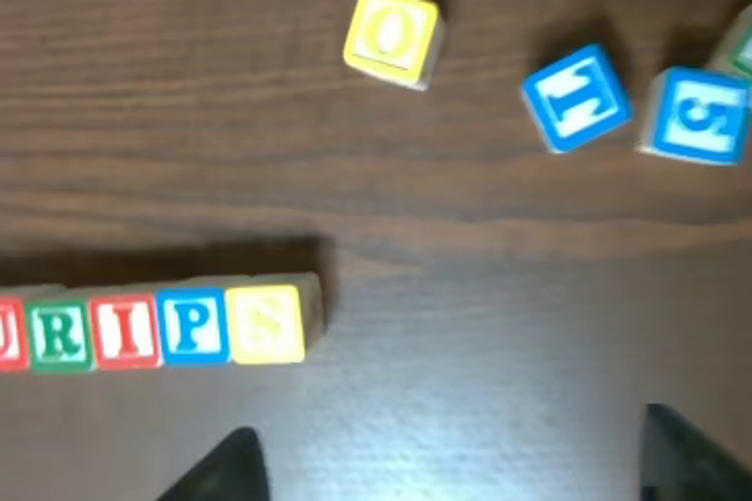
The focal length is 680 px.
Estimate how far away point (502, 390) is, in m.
0.289
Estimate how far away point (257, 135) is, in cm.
29.2
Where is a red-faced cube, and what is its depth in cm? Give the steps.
Location: (123, 319)
Edges: (121, 294), (127, 366)
Size in the image = √((127 − 121)² + (366 − 294)²) = 72 px
Actual size ≈ 3.0 cm
Distance = focal length × actual size / size in the image = 680 × 3.0 / 72 = 28.3 cm
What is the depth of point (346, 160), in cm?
28.8
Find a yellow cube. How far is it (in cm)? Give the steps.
Location: (266, 332)
Edges: (263, 286), (269, 362)
Size in the image = √((269 − 263)² + (362 − 286)²) = 76 px
Actual size ≈ 3.1 cm
Distance = focal length × actual size / size in the image = 680 × 3.1 / 76 = 27.7 cm
